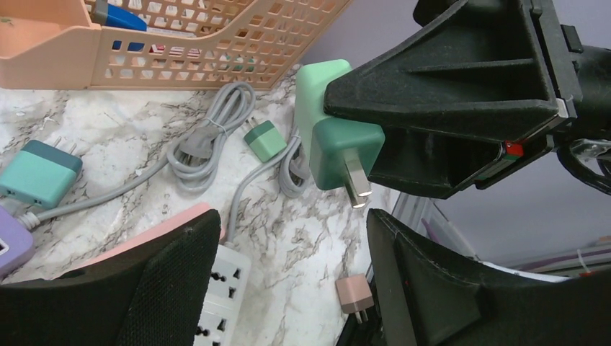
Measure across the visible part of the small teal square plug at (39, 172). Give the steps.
True size ≈ 4.9 cm
Opposite edges: (27, 203), (51, 146)
Size in pixels = sqrt((51 - 27)^2 + (203 - 146)^2) = 62 px
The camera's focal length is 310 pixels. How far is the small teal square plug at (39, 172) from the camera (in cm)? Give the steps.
Distance = focal length * true size / size in pixels = 310 * 4.9 / 62 = 24.5 cm
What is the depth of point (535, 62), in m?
0.12
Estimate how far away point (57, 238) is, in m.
0.26
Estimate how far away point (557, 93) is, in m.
0.12
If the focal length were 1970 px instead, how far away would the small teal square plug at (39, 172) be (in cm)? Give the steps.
Distance = focal length * true size / size in pixels = 1970 * 4.9 / 62 = 155.7 cm
